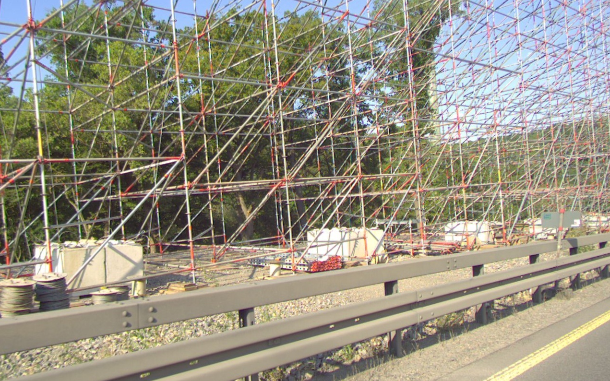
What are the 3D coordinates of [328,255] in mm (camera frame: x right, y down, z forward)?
(664, 1806, 13862)

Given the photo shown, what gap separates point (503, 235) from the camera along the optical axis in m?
19.5

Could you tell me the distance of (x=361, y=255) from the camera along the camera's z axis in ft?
44.8

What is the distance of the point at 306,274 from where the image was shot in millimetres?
10603

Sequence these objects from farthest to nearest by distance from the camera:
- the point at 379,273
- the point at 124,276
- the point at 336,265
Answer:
the point at 336,265 → the point at 379,273 → the point at 124,276

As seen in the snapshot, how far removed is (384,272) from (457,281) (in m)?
1.94

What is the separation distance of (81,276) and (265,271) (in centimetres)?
454

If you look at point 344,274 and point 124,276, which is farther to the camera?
point 344,274

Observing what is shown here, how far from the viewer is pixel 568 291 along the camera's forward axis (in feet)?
26.6

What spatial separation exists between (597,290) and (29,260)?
366 inches

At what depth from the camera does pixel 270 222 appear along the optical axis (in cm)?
4273

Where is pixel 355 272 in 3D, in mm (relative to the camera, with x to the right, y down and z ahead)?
(1135, 1830, 11224)

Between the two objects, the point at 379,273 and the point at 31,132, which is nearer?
the point at 379,273

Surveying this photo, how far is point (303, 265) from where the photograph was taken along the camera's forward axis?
37.9 ft

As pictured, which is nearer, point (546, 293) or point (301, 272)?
point (546, 293)

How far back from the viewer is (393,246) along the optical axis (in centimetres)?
1595

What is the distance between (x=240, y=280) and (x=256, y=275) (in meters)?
0.94

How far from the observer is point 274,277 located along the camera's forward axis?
10195 mm

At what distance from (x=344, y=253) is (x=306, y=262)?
2.22 meters

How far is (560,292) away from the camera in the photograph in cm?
816

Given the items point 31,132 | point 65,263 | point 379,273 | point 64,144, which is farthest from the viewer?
point 64,144

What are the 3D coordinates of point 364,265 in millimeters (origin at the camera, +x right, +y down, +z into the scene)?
(1446, 1790, 12085)

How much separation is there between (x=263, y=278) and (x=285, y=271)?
114cm
